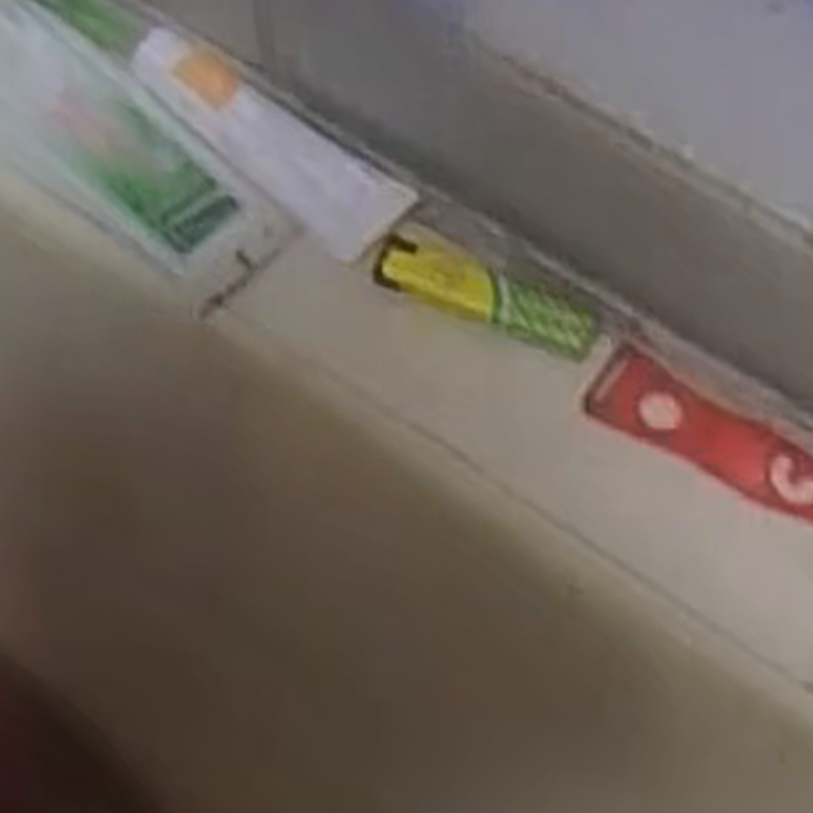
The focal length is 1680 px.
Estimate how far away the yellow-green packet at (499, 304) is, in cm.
57.6
